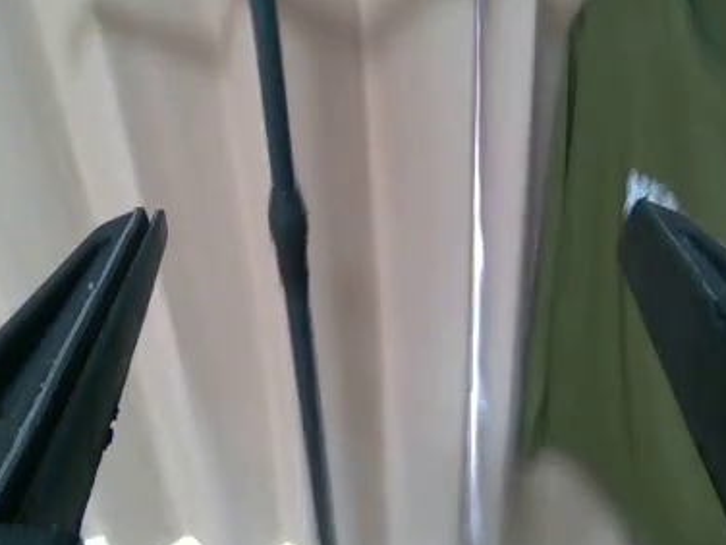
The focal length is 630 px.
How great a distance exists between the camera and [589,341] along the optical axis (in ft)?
1.884

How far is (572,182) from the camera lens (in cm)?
52.9

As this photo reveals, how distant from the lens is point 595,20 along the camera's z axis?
0.455 metres

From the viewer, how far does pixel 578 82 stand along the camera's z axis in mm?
487

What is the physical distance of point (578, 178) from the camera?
1.710 feet

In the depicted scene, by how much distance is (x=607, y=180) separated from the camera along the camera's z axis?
0.492 metres

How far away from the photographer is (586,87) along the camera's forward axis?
1.579 feet

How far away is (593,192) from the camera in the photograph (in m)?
0.510

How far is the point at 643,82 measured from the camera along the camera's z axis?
1.414 ft
